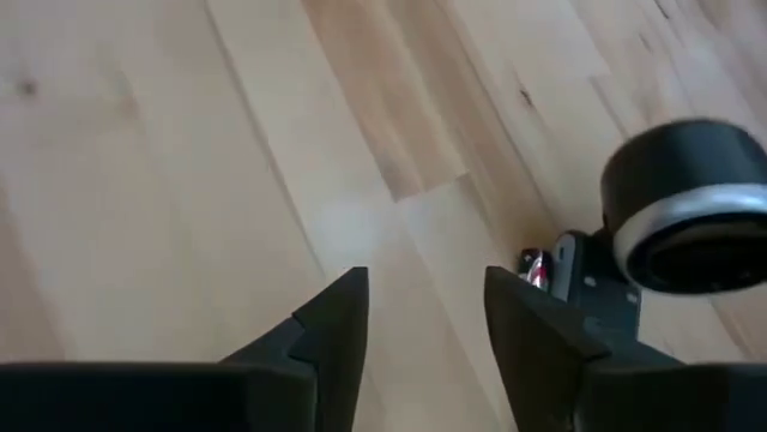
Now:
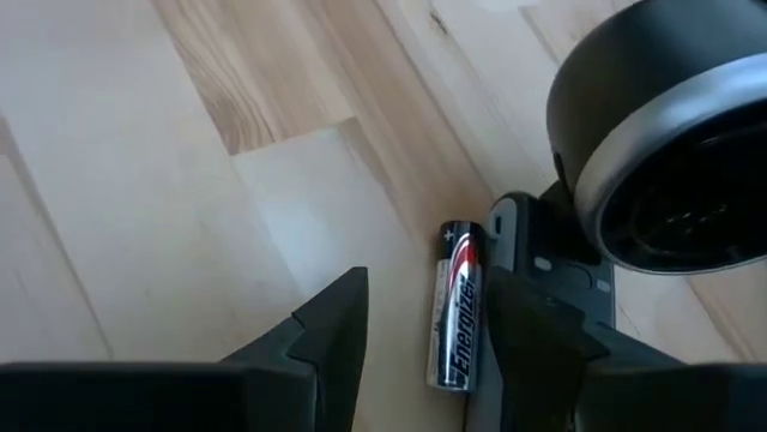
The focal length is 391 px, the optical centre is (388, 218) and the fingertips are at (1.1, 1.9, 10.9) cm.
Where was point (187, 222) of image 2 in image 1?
[374, 246]
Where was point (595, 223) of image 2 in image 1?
[623, 263]
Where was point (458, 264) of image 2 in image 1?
[533, 278]
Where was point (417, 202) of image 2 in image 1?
[506, 233]
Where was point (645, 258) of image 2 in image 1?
[655, 285]
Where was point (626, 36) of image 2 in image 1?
[654, 151]
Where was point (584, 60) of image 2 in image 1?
[625, 160]
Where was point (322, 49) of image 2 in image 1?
[447, 124]
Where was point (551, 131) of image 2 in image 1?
[602, 197]
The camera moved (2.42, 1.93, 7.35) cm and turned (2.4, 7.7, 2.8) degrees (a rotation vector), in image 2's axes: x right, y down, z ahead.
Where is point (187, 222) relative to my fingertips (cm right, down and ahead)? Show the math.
In image 1: (374, 246)
Lens distortion: small
Corrected for the turn = (374, 246) rotated by (-2.4, -7.7, -2.8) degrees = (322, 265)
Shift in x = 322 - 187 = 135 px
Pixels from centre = 322 - 388 = -66 px
Depth = (focal length * move right - pixels from centre * move ahead) / shift = (391 * 2.42 - (-66) * 7.35) / 135 = (946.22 - (-485.1)) / 135 = 1431.32 / 135 = 10.6 cm
Right of the camera = (x - centre x) * depth / focal length = (187 - 388) * 10.6 / 391 = -5.4 cm
Down from the camera = (y - centre y) * depth / focal length = (222 - 218) * 10.6 / 391 = 0.1 cm
From the fingertips = (right, down, depth) - fingertips = (-5.4, 0.1, 10.6) - (1.1, 1.9, 10.9) = (-6.5, -1.8, -0.3) cm
Would the fingertips close on that exact spot? no
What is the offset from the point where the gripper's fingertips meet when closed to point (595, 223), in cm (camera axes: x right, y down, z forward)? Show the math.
In image 1: (623, 263)
Lens distortion: small
Corrected for the turn = (623, 263) rotated by (-2.4, -7.7, -2.8) degrees = (560, 266)
Shift in y = 266 - 223 = 43 px
Pixels from centre = 266 - 218 = 48 px
Depth = (focal length * move down - pixels from centre * move ahead) / shift = (391 * 1.93 - 48 * 7.35) / 43 = (754.63 - 352.8) / 43 = 401.83 / 43 = 9.3 cm
Right of the camera = (x - centre x) * depth / focal length = (595 - 388) * 9.3 / 391 = 4.9 cm
Down from the camera = (y - centre y) * depth / focal length = (223 - 218) * 9.3 / 391 = 0.1 cm
From the fingertips = (right, down, depth) - fingertips = (4.9, 0.1, 9.3) - (1.1, 1.9, 10.9) = (3.8, -1.8, -1.6) cm
Would the fingertips close on that exact spot? no
